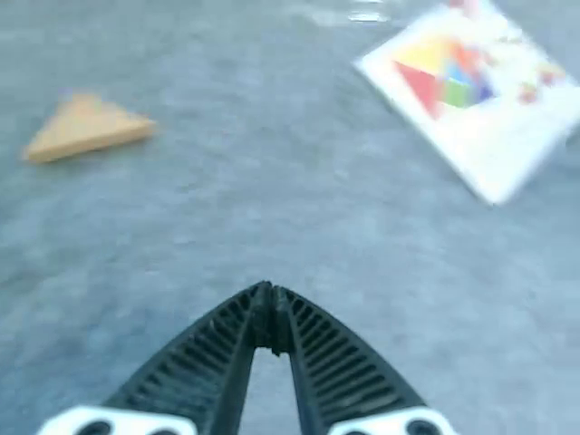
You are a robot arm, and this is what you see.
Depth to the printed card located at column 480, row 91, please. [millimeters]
243
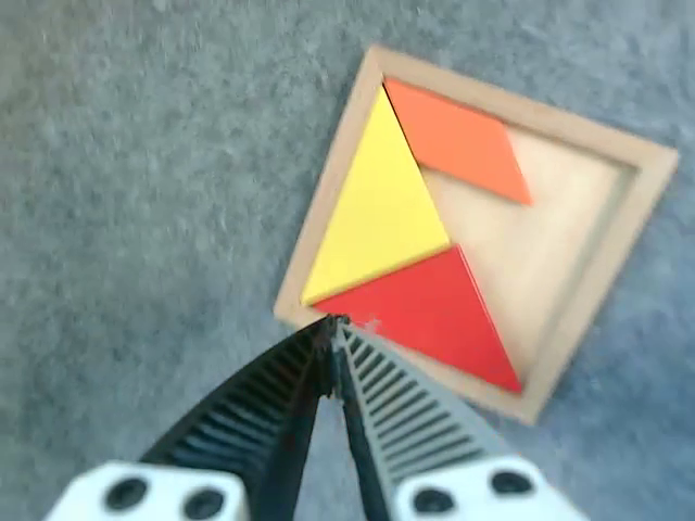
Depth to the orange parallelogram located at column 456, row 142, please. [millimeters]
195
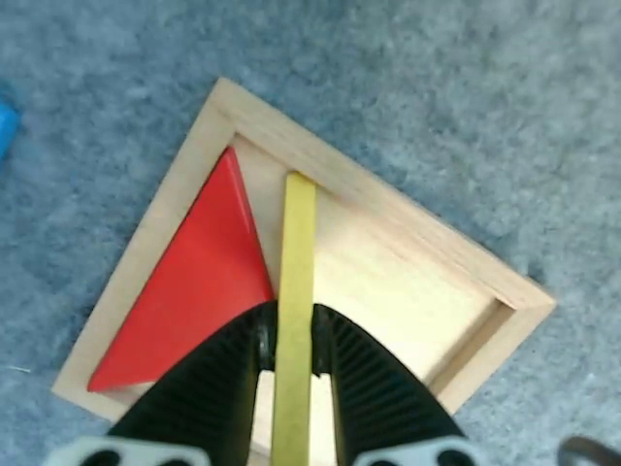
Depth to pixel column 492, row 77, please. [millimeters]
124
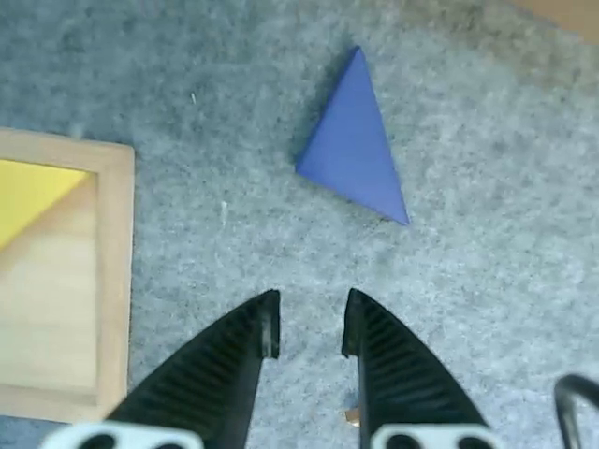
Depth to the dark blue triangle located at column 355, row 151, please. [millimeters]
153
